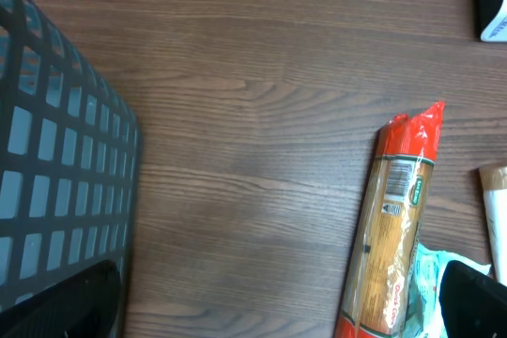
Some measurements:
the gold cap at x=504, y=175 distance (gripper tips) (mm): 346
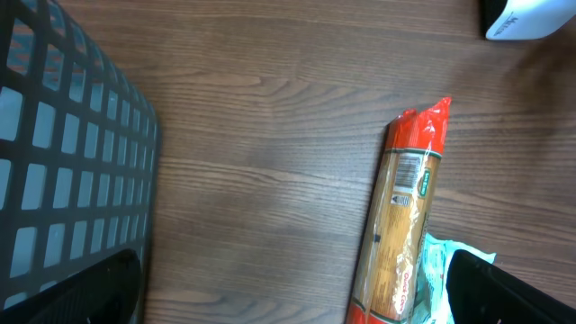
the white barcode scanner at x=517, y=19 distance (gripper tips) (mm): 435
